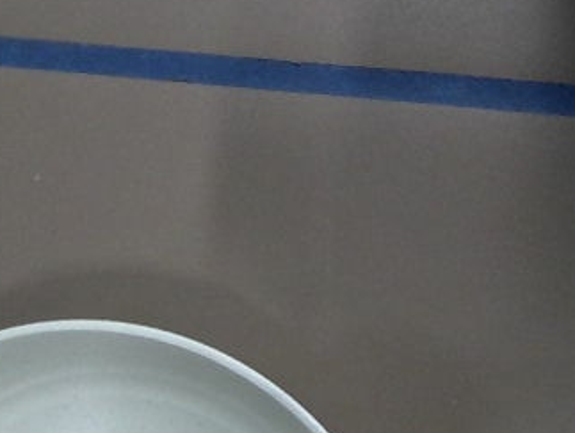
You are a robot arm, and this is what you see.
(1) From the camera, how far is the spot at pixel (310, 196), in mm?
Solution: 267 millimetres
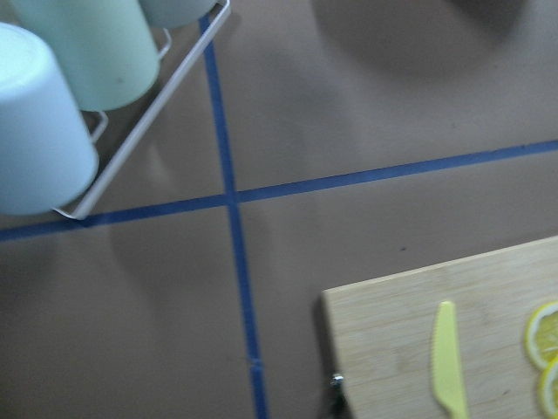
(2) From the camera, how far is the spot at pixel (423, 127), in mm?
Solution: 363 millimetres
